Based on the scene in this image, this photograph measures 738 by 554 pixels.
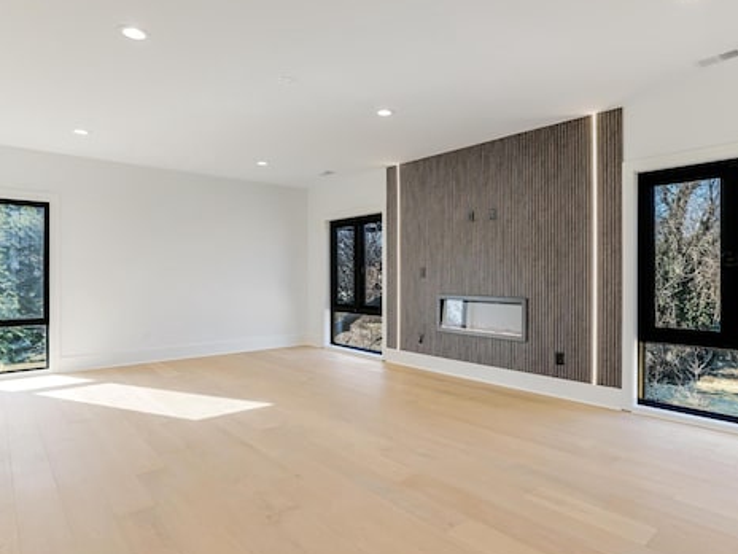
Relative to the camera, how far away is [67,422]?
377 cm

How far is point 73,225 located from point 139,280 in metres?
0.96

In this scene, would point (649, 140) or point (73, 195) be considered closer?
point (649, 140)

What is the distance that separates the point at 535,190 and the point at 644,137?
3.50ft

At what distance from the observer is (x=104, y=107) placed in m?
4.14

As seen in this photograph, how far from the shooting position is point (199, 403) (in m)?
4.22

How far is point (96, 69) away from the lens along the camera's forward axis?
3.37m

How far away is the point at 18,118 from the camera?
448 cm

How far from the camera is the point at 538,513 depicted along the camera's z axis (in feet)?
7.03

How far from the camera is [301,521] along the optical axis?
2157mm

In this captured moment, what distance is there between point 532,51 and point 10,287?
584cm

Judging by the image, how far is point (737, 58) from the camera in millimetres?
2958

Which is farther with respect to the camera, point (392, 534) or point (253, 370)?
point (253, 370)

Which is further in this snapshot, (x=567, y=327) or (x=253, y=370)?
(x=253, y=370)

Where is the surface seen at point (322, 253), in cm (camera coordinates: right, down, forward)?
(-73, -37, 757)

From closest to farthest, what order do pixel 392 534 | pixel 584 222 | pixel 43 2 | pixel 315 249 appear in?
pixel 392 534 → pixel 43 2 → pixel 584 222 → pixel 315 249

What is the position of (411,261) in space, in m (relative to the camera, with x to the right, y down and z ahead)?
(0.56, -0.19, 5.87)

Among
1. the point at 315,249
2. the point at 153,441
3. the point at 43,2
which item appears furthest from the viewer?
the point at 315,249

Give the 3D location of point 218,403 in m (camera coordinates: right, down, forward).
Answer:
(-1.31, 1.12, 4.21)

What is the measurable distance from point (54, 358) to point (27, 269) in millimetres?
1058

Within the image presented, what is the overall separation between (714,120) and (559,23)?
1.63 metres

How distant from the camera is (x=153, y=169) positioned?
21.0 ft

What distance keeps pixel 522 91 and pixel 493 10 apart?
120 cm
